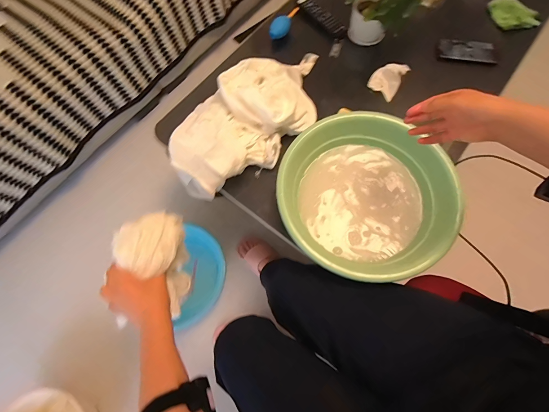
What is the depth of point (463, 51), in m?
0.792
